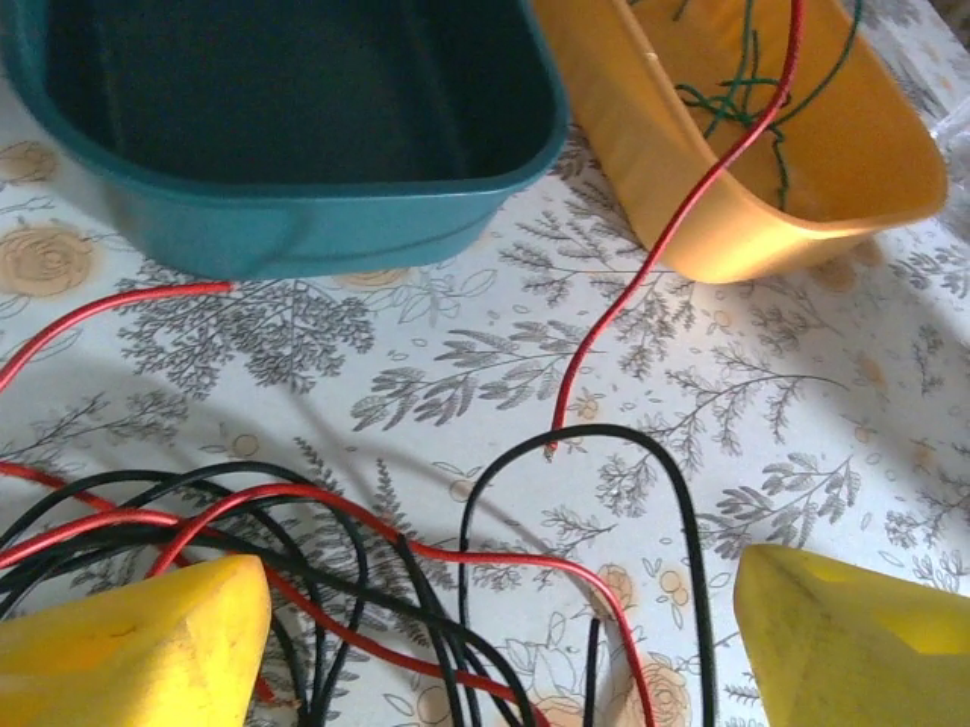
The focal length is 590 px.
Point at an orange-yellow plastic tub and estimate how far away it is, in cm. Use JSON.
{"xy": [867, 173], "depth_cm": 31.6}
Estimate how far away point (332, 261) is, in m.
0.20
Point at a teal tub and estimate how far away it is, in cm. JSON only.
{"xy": [264, 137], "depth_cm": 23.5}
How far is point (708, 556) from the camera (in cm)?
23.1
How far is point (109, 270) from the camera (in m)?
0.20
